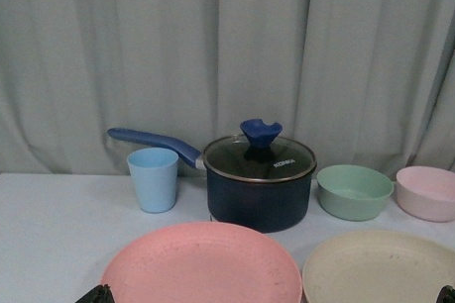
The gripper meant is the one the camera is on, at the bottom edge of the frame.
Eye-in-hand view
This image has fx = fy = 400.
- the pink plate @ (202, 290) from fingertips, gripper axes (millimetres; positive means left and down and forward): [42, 247, 273]
